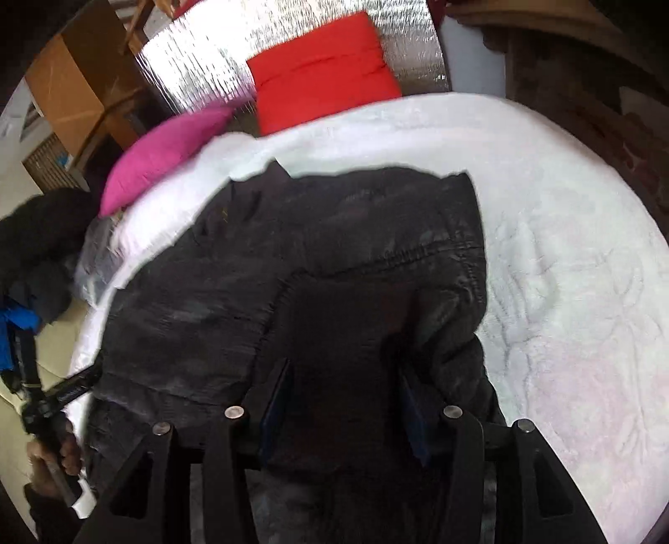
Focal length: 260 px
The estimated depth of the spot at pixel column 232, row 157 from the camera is 0.49 metres.
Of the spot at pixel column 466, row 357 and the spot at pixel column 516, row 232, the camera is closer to the spot at pixel column 466, row 357.
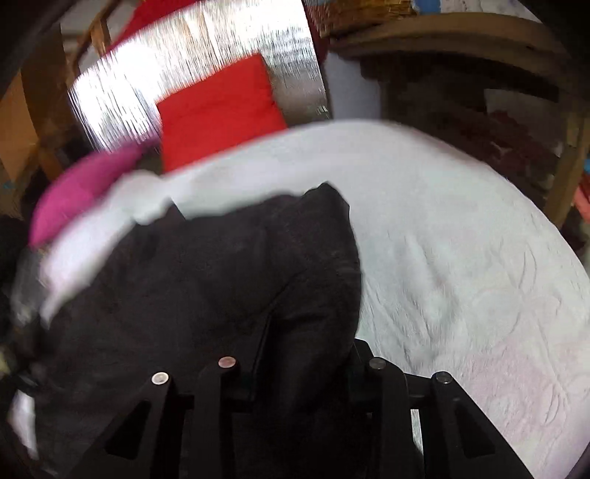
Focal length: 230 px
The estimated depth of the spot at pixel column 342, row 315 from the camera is 0.12 metres.
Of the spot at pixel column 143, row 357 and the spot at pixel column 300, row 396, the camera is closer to the spot at pixel column 300, row 396.
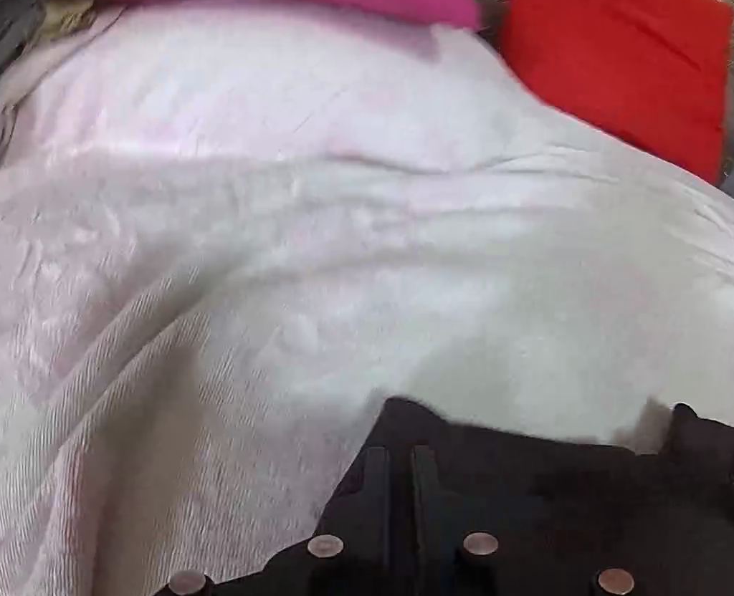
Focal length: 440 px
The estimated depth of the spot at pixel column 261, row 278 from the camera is 0.22 metres.
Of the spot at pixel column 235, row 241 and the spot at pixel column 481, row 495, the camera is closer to the spot at pixel column 481, row 495.
